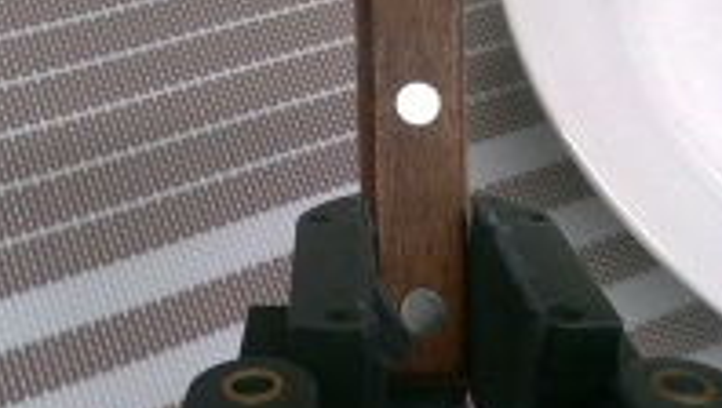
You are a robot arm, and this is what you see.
[request] How far off is the brown wooden handle at (406, 38) from whoever took this picture?
A. 0.066 m
B. 0.099 m
[reply] B.
[request] dist the brown wooden handle at (406, 38) to the spot at (523, 216)?
A. 0.004 m
B. 0.014 m
C. 0.007 m
D. 0.026 m
[reply] D.
[request] Please tell me the depth of the spot at (636, 187) as seen from the camera.
A. 0.165 m
B. 0.330 m
[reply] A.
